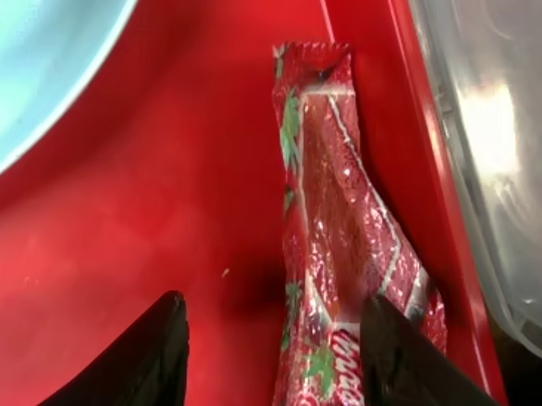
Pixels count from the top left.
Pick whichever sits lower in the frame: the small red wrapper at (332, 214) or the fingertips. The fingertips
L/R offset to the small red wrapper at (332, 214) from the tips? Right 1.4 cm
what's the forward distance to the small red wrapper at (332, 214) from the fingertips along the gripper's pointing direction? 2.5 cm
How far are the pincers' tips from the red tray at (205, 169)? 4.1 cm
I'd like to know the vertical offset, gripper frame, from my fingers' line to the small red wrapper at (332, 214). Up 0.7 cm
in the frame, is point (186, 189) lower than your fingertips No
